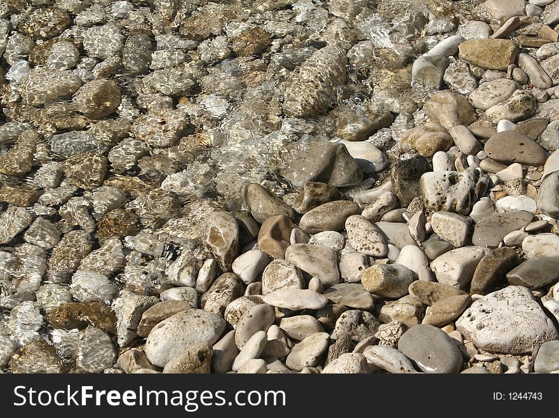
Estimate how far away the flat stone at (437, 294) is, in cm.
371.3
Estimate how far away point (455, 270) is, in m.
3.812
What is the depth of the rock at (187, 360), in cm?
343.9
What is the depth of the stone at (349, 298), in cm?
377.7
